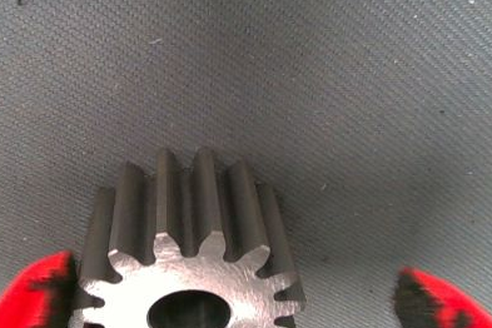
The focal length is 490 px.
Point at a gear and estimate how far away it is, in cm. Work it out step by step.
Location: (190, 283)
Edges: (81, 274), (291, 257)
Size in the image = √((291 - 81)² + (274 - 257)²) = 211 px
Physical size ≈ 3.5 cm
Distance from the camera = focal length · physical size / size in the image = 490 · 3.5 / 211 = 8.1 cm
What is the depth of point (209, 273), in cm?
7.9
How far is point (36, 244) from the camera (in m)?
0.11
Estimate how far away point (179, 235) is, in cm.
7.9
